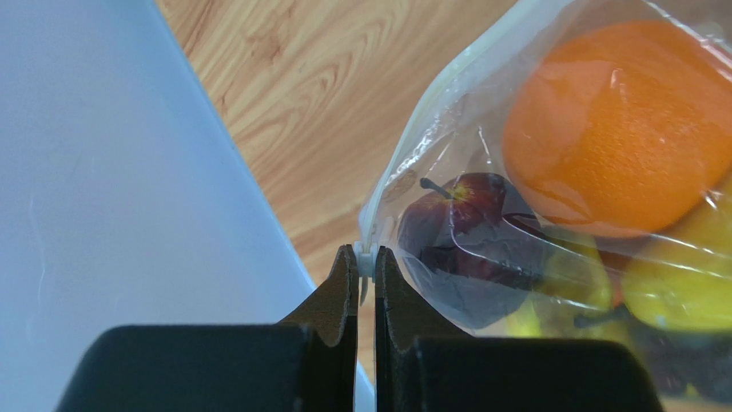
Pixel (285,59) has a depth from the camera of 0.33 m.
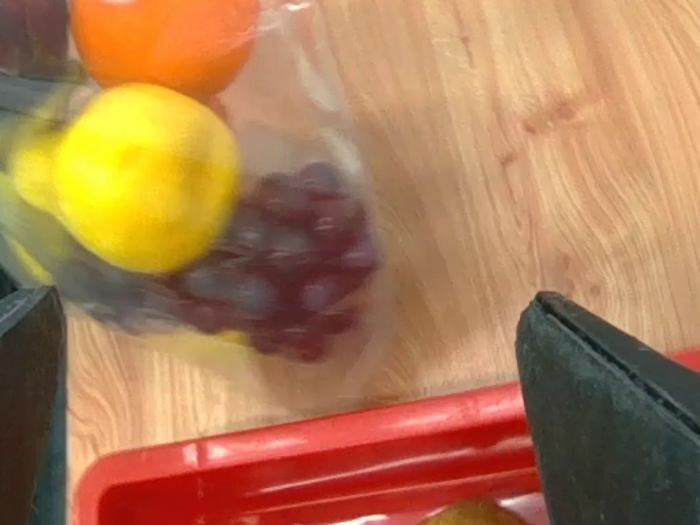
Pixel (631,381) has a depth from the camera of 0.10 m.
